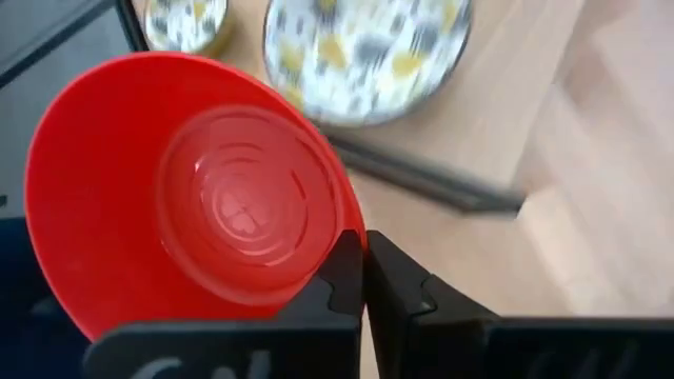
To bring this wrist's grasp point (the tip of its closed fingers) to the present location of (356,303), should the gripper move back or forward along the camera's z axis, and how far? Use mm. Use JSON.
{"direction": "back", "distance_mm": 48}

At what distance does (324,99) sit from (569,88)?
0.267 metres

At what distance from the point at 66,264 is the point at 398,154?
197 millimetres

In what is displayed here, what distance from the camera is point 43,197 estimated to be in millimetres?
124

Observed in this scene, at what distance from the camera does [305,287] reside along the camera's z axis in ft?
0.217

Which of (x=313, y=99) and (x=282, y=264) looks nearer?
(x=282, y=264)

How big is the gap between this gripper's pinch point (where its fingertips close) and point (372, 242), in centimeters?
1.9

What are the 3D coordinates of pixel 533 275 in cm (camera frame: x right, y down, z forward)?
(19.3, 8.5, 33.6)

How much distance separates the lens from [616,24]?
0.331 meters

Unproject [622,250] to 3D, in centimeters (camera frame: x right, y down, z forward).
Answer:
(26.5, 5.6, 31.5)

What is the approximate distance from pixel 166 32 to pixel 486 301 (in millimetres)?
409

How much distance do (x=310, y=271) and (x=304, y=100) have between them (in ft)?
0.409

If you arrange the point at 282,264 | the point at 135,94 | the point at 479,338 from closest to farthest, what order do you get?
1. the point at 479,338
2. the point at 135,94
3. the point at 282,264

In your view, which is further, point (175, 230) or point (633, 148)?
point (633, 148)

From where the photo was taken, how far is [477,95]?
24.1cm

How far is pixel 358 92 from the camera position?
22.7cm

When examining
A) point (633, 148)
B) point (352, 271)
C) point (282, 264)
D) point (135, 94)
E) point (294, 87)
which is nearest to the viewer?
point (352, 271)

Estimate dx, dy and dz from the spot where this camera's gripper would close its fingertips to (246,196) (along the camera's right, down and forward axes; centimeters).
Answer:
(-4.9, -1.6, 3.8)

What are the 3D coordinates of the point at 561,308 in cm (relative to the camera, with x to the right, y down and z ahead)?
(21.6, 11.5, 32.7)

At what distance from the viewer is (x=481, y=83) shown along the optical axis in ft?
0.792

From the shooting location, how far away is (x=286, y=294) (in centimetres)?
14.7

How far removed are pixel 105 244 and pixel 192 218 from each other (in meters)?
0.035

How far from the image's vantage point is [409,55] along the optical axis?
218mm

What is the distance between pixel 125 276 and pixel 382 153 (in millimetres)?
170

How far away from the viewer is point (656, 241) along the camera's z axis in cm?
30.8

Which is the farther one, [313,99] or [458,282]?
[458,282]

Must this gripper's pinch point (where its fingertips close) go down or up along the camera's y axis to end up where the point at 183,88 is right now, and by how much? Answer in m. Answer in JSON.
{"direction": "up", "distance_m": 0.055}
